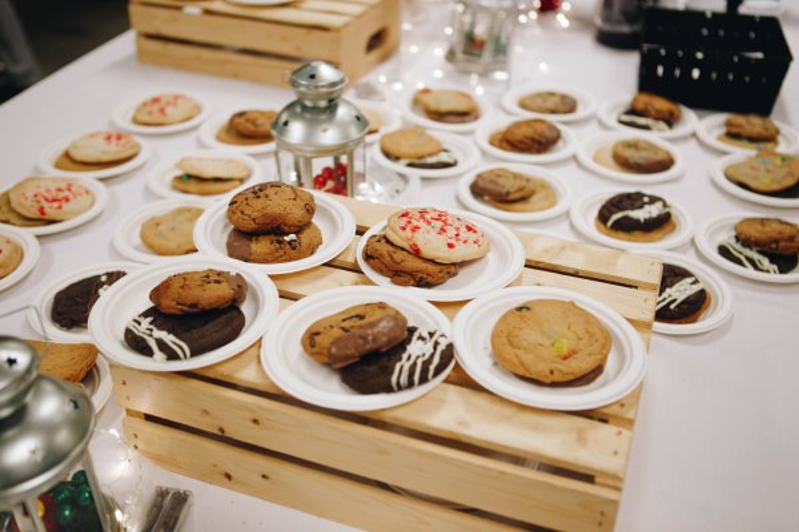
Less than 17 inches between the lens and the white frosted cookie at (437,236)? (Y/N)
N.
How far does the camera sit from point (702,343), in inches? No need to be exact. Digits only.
42
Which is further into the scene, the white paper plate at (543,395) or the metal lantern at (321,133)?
metal lantern
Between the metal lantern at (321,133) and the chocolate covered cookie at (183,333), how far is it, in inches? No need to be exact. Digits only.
12
